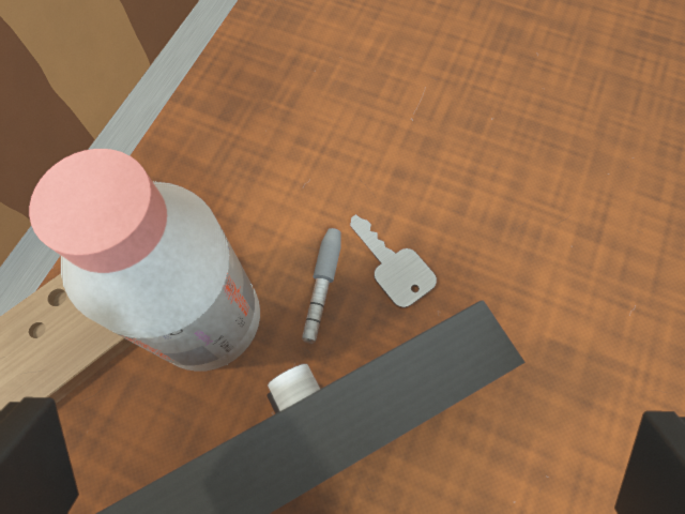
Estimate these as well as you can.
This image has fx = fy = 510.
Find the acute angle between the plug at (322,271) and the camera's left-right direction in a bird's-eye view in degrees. 78 deg.
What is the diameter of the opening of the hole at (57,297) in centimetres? 0.8 cm.
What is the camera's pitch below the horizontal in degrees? 68 deg.
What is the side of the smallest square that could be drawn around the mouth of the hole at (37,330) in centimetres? 0.7 cm.
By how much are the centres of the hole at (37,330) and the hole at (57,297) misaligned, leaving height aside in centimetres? 1.6 cm.
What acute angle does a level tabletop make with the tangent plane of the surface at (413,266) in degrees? 0 deg.
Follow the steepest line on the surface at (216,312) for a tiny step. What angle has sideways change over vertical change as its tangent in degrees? 0 deg.
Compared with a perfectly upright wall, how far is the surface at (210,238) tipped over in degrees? 28 deg.
